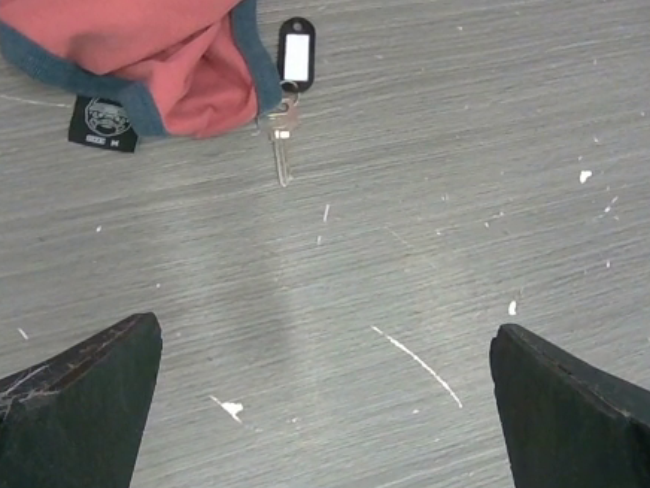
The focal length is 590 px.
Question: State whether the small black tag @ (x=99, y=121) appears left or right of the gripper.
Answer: left

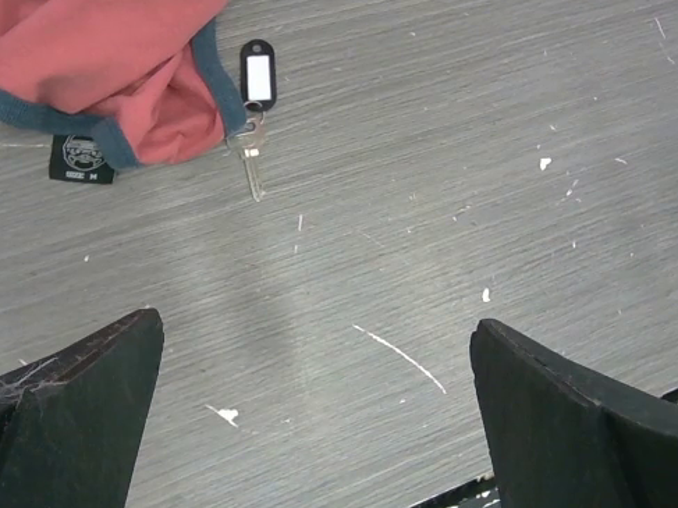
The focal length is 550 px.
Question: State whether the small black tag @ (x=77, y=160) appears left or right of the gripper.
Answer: left

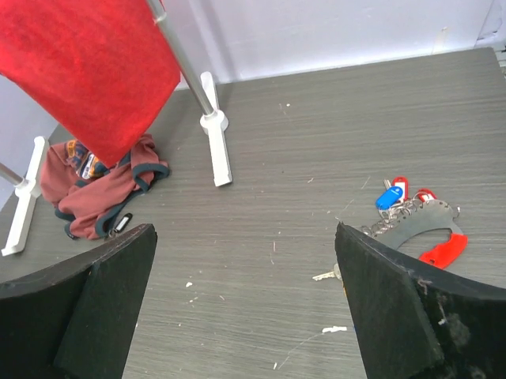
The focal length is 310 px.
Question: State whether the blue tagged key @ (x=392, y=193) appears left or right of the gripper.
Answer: right

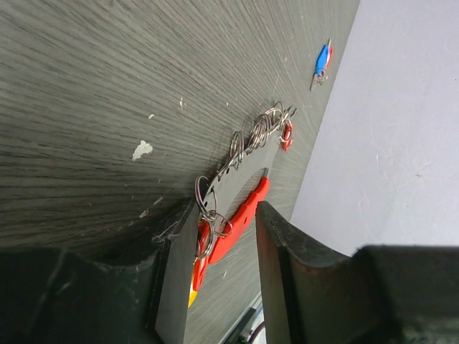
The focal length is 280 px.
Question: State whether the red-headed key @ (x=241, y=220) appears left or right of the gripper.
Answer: right

